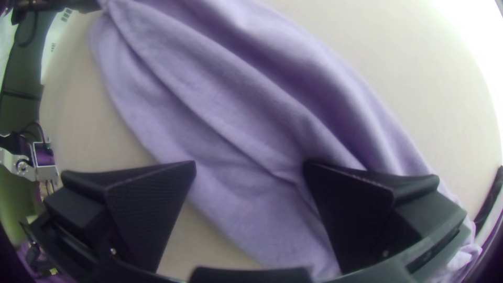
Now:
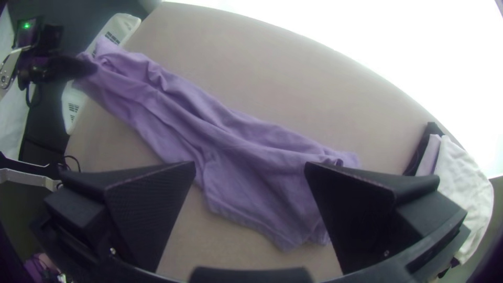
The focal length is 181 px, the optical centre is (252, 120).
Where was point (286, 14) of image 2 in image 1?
out of view
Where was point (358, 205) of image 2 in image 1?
on the gripper
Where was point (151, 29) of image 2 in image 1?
out of view
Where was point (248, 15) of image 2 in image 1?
out of view
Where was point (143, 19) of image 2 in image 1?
out of view
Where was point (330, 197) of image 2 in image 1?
on the gripper
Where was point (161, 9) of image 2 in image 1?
out of view
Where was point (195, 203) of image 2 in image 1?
[207, 259]
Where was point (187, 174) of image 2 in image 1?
on the gripper
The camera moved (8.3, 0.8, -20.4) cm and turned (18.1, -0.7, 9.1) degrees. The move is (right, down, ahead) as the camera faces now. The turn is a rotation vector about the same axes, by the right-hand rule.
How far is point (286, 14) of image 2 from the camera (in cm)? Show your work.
Same point in image 1: out of view, so can't triangulate
Depth ~ 37.2 cm
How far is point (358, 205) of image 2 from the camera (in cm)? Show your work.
Same point in image 1: it moves with the camera, so can't triangulate
Depth ~ 5.3 cm
